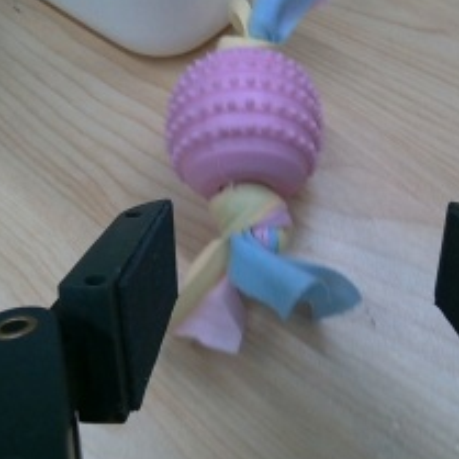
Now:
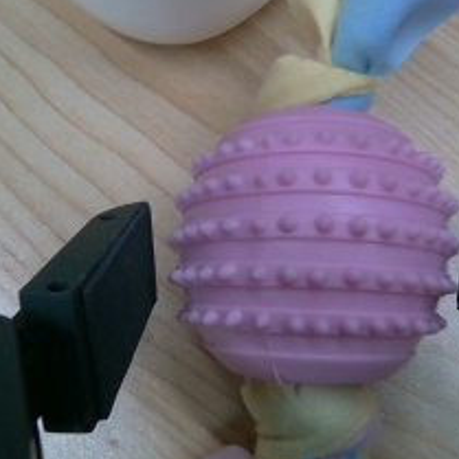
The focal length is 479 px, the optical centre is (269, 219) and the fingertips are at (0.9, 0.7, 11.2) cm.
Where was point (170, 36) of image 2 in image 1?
[162, 46]
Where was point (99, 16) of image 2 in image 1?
[117, 38]
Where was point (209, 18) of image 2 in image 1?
[185, 32]
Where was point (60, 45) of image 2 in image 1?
[98, 66]
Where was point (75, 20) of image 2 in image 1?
[107, 53]
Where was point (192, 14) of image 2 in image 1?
[173, 27]
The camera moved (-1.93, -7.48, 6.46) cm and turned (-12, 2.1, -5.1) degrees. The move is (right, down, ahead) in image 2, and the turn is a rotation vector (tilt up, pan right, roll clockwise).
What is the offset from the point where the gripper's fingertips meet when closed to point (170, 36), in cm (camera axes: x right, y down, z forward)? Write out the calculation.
In image 1: (162, 46)
Lens distortion: small
Without the rotation = (162, 46) rotated by (12, -2.1, 5.1) degrees = (153, -92)
Shift in y = -92 - 36 = -128 px
Pixels from centre = -92 - 219 = -311 px
Depth = (focal length * move down - pixels from centre * move ahead) / shift = (479 * (-7.48) - (-311) * 6.46) / (-128) = (-3582.92 - (-2009.06)) / (-128) = -1573.86 / (-128) = 12.3 cm
Right of the camera = (x - centre x) * depth / focal length = (170 - 269) * 12.3 / 479 = -2.5 cm
Down from the camera = (y - centre y) * depth / focal length = (36 - 219) * 12.3 / 479 = -4.7 cm
Offset = (right, down, depth) - fingertips = (-2.5, -4.7, 12.3) - (0.9, 0.7, 11.2) = (-3.4, -5.4, 1.1) cm
If I closed now, would that point be between the fingertips? no
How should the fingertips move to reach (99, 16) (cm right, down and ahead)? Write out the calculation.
In image 1: (117, 38)
Lens distortion: small
Without the rotation = (117, 38) rotated by (12, -2.1, 5.1) degrees = (102, -108)
Shift in y = -108 - 16 = -124 px
Pixels from centre = -108 - 219 = -327 px
Depth = (focal length * move down - pixels from centre * move ahead) / shift = (479 * (-7.48) - (-327) * 6.46) / (-124) = (-3582.92 - (-2112.42)) / (-124) = -1470.5 / (-124) = 11.9 cm
Right of the camera = (x - centre x) * depth / focal length = (99 - 269) * 11.9 / 479 = -4.2 cm
Down from the camera = (y - centre y) * depth / focal length = (16 - 219) * 11.9 / 479 = -5.0 cm
Offset = (right, down, depth) - fingertips = (-4.2, -5.0, 11.9) - (0.9, 0.7, 11.2) = (-5.1, -5.7, 0.7) cm
If I closed now, would that point be between the fingertips? no
